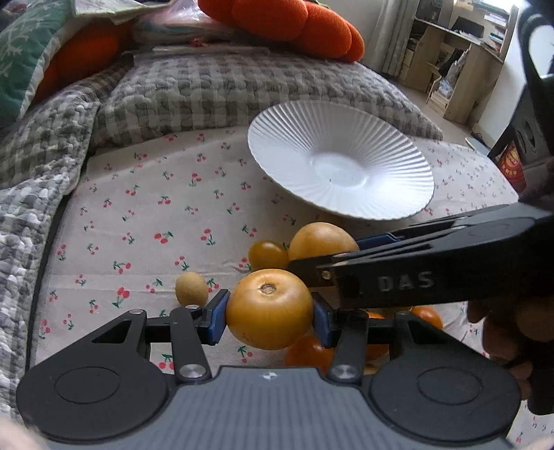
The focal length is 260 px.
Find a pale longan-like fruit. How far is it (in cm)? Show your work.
Position in the image: (191, 288)
Edges: (174, 288), (208, 289)
Size in the image = sqrt((208 - 174)^2 + (289 - 288)^2) = 34 px
Physical size ≈ 2.4 cm
Depth = focal length * physical size / size in the image = 260 * 2.4 / 34 = 18.4 cm
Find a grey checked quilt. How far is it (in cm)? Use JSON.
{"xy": [225, 87], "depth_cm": 29.7}
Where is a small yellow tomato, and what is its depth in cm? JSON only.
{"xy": [267, 254], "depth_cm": 19.2}
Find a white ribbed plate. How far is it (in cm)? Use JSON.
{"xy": [346, 128], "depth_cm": 30.9}
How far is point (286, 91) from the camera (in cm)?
31.8
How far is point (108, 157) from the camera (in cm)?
27.4
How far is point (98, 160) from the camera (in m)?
0.270
